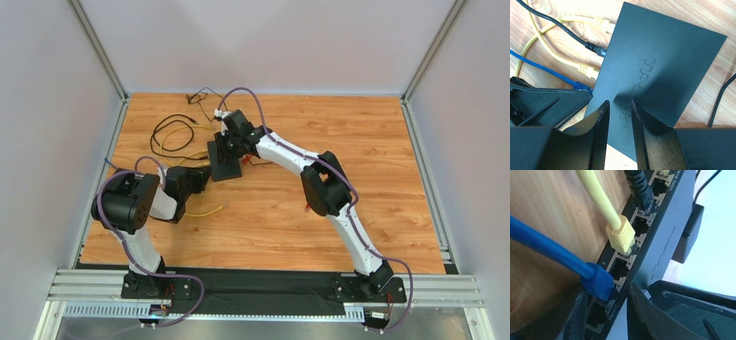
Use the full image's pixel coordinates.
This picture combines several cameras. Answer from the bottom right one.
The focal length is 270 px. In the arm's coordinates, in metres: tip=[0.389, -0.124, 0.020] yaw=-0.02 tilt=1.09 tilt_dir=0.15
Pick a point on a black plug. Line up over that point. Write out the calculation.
Black plug: at (638, 183)
Spot straight below the gripper: (605, 290)
Error right in the picture ≈ 0.033 m
Error up in the picture ≈ 0.050 m
Picture right, in the arm's axes = (cos(yaw), sin(yaw)) = (cos(-0.02), sin(-0.02)) = (1.000, -0.020)
Picture up, in the arm's axes = (-sin(yaw), cos(yaw)) = (0.020, 1.000)
Move = error right × picture right + error up × picture up = 0.033 × (1.000, -0.020) + 0.050 × (0.020, 1.000) = (0.034, 0.049) m
Goal = tip + move = (0.389, -0.124) + (0.034, 0.049) = (0.423, -0.075) m
Length of the move = √(0.034² + 0.049²) = 0.060 m
Lined up already (within 0.02 m)? 0.060 ≥ 0.02, so no
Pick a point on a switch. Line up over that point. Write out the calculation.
Switch: at (654, 259)
Spot straight below the gripper: (605, 290)
Error right in the picture ≈ 0.043 m
Error up in the picture ≈ -0.005 m (as if seen from straight overhead; perspective puts the point's pixel above the landing spot)
Picture right, in the arm's axes = (cos(yaw), sin(yaw)) = (cos(-0.02), sin(-0.02)) = (1.000, -0.020)
Picture up, in the arm's axes = (-sin(yaw), cos(yaw)) = (0.020, 1.000)
Move = error right × picture right + error up × picture up = 0.043 × (1.000, -0.020) + (-0.005) × (0.020, 1.000) = (0.043, -0.006) m
Goal = tip + move = (0.389, -0.124) + (0.043, -0.006) = (0.432, -0.130) m
Length of the move = √(0.043² + (-0.006)²) = 0.043 m
Lined up already (within 0.02 m)? 0.043 ≥ 0.02, so no
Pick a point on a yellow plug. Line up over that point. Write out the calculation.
Yellow plug: at (620, 234)
Spot straight below the gripper: (605, 290)
Error right in the picture ≈ 0.011 m
Error up in the picture ≈ 0.032 m
Picture right, in the arm's axes = (cos(yaw), sin(yaw)) = (cos(-0.02), sin(-0.02)) = (1.000, -0.020)
Picture up, in the arm's axes = (-sin(yaw), cos(yaw)) = (0.020, 1.000)
Move = error right × picture right + error up × picture up = 0.011 × (1.000, -0.020) + 0.032 × (0.020, 1.000) = (0.012, 0.032) m
Goal = tip + move = (0.389, -0.124) + (0.012, 0.032) = (0.401, -0.092) m
Length of the move = √(0.012² + 0.032²) = 0.034 m
Lined up already (within 0.02 m)? 0.034 ≥ 0.02, so no
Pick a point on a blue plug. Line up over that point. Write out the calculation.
Blue plug: at (598, 281)
Spot straight below the gripper: (605, 290)
Error right in the picture ≈ -0.012 m
Error up in the picture ≈ 0.020 m
Picture right, in the arm's axes = (cos(yaw), sin(yaw)) = (cos(-0.02), sin(-0.02)) = (1.000, -0.020)
Picture up, in the arm's axes = (-sin(yaw), cos(yaw)) = (0.020, 1.000)
Move = error right × picture right + error up × picture up = -0.012 × (1.000, -0.020) + 0.020 × (0.020, 1.000) = (-0.012, 0.020) m
Goal = tip + move = (0.389, -0.124) + (-0.012, 0.020) = (0.377, -0.104) m
Length of the move = √((-0.012)² + 0.020²) = 0.023 m
Lined up already (within 0.02 m)? 0.023 ≥ 0.02, so no
